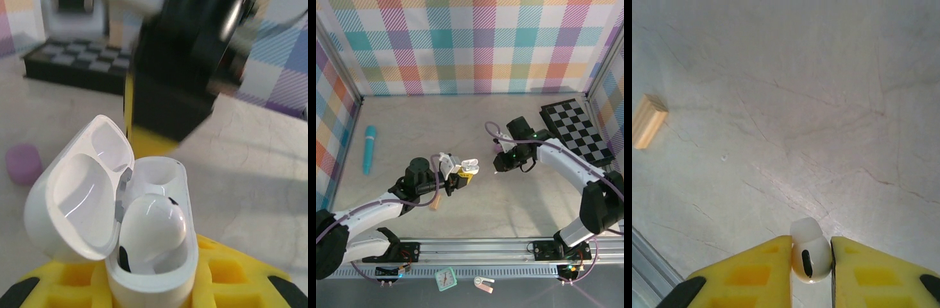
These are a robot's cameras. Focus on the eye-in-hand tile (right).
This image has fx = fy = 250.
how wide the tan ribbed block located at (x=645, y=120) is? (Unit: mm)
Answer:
31 millimetres, roughly.
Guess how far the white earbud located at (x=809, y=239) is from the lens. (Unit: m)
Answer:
0.088 metres.
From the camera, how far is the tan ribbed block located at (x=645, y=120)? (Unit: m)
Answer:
Depth: 0.278 metres.
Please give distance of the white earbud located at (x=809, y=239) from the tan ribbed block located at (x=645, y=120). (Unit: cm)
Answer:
Somewhere around 27.1 centimetres.
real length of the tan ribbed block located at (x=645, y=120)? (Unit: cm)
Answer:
Best guess, 6.2 centimetres.
